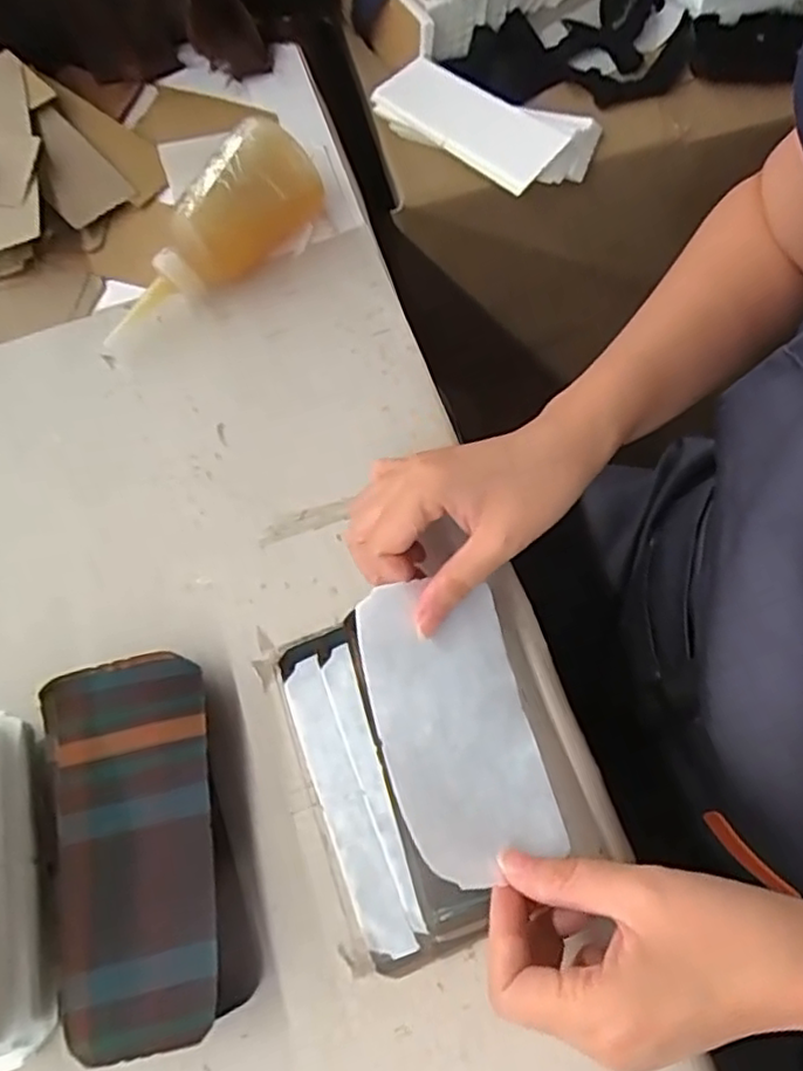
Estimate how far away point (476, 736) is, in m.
0.322
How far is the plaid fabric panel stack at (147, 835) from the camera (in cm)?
34.3
